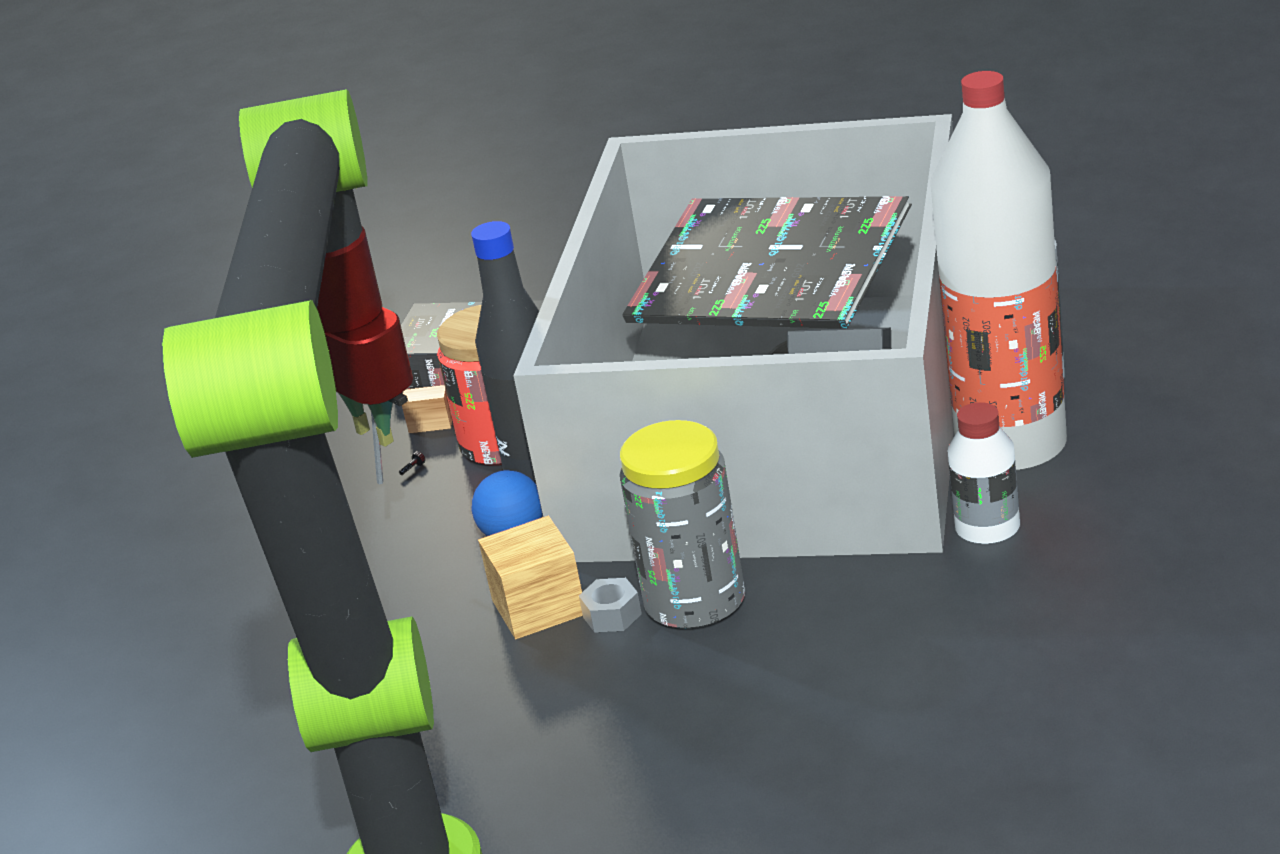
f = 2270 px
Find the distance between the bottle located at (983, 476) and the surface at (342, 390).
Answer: The 3D distance between the bottle located at (983, 476) and the surface at (342, 390) comes to 0.47 meters.
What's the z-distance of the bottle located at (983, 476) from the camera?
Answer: From the lens, the bottle located at (983, 476) is about 1.66 meters away.
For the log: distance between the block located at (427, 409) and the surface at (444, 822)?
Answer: As the crow flies, the block located at (427, 409) to the surface at (444, 822) is 0.55 meters.
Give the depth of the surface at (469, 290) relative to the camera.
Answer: From the viewpoint of this photo, the surface at (469, 290) is 2.16 meters away.
